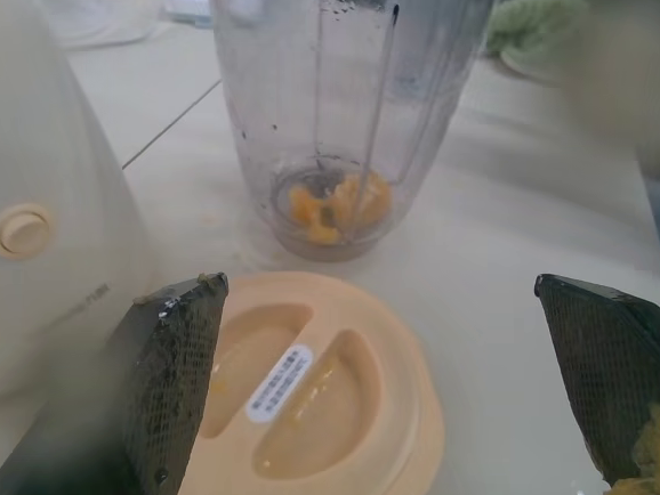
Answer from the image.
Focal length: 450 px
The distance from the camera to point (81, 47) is 42 centimeters.
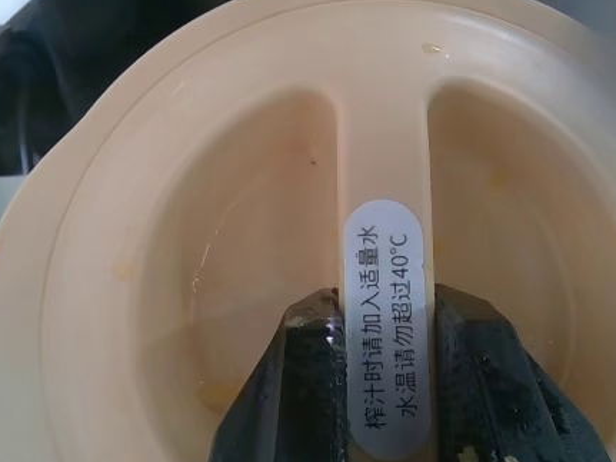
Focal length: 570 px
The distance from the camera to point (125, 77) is 11 centimeters.
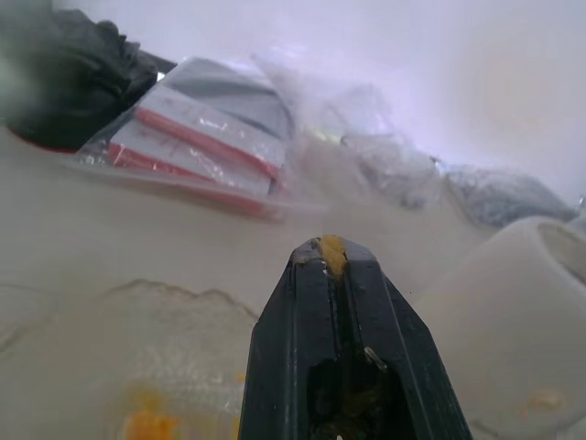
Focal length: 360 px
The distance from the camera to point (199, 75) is 43 centimeters.
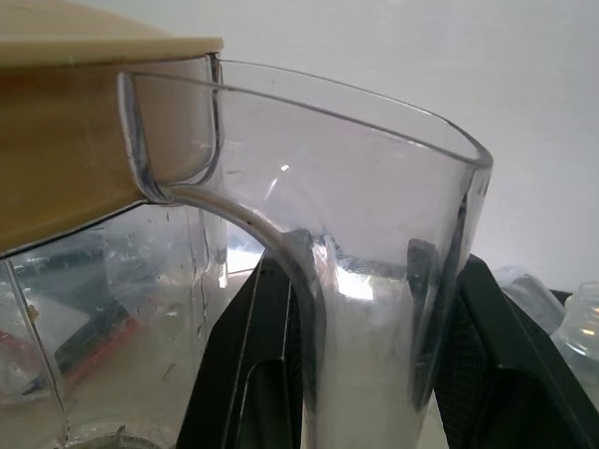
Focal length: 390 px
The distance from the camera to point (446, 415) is 8 centimeters.
